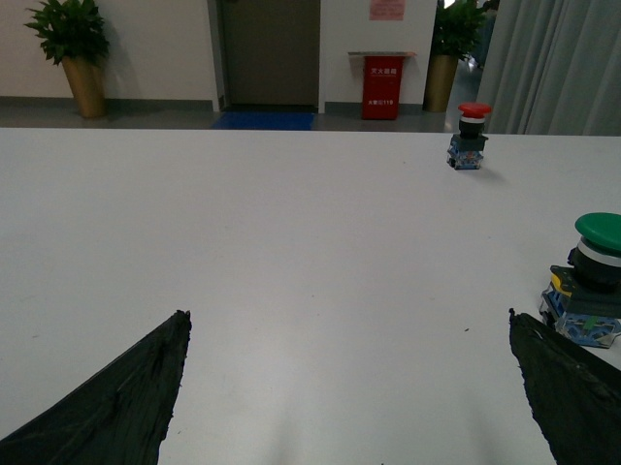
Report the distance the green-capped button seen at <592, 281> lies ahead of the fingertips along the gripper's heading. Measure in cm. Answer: 9.3 cm
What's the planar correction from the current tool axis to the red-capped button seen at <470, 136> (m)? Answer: Right: 0.182 m and down: 0.056 m
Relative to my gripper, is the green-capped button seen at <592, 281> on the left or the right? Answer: Right
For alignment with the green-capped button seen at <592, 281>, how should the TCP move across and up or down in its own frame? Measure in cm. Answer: Right: 14.5 cm and down: 5.6 cm
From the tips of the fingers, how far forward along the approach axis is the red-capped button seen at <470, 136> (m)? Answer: 0.386 m
